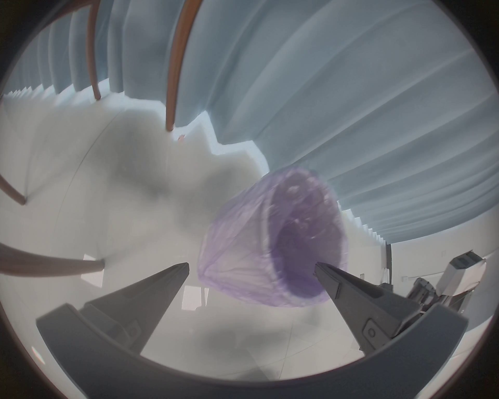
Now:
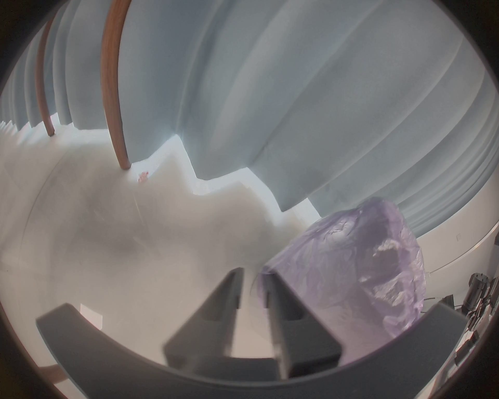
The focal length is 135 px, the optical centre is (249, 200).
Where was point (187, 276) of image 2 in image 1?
[203, 199]
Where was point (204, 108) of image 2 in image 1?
[228, 100]
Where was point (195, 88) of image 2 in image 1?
[223, 84]
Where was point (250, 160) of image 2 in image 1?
[254, 135]
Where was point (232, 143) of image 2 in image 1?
[243, 124]
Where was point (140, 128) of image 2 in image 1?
[186, 106]
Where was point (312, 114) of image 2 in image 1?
[296, 112]
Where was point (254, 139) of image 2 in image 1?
[257, 122]
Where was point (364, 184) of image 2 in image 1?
[333, 166]
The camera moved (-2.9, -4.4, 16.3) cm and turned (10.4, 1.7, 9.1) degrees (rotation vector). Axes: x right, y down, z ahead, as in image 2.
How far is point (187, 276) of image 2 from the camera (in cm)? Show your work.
In image 1: (203, 199)
Lens distortion: too large to triangulate
Estimated depth ≈ 20.0 cm
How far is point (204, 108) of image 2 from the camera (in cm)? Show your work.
In image 1: (228, 100)
Lens distortion: too large to triangulate
Estimated depth ≈ 19.8 cm
